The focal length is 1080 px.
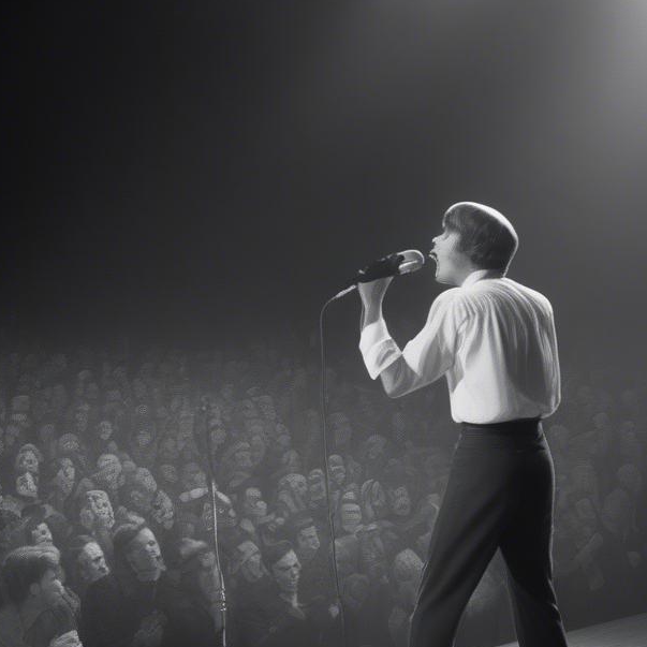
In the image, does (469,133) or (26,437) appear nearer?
(26,437)

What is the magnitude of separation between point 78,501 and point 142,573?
337 mm

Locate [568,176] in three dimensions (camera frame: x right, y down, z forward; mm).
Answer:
(1209, -725, 5317)

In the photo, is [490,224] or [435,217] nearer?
[490,224]

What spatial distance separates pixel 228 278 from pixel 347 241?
58 centimetres

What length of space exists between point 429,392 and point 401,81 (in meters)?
1.49

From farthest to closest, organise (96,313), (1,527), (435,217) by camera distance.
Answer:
(435,217)
(96,313)
(1,527)

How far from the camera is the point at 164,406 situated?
12.9 feet

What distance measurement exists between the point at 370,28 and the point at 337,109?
0.42 metres

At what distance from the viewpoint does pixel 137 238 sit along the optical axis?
13.7ft

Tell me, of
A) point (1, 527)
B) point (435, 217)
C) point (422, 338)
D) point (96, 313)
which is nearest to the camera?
point (422, 338)

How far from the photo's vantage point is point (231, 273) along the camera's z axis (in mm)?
4332

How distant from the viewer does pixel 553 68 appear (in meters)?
5.28

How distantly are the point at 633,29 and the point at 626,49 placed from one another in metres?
0.10

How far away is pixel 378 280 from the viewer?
2.46 metres

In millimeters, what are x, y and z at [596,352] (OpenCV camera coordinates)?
(1295, 136, 5049)

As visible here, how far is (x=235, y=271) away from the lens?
434 cm

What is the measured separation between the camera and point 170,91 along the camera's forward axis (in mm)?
4379

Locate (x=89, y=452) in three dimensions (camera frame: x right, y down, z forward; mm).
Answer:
(-792, 439, 3696)

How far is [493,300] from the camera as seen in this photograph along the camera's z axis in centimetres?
245

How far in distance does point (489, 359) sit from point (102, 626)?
1606mm

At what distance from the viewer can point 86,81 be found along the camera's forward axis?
4.16 metres

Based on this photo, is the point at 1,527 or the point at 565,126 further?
the point at 565,126
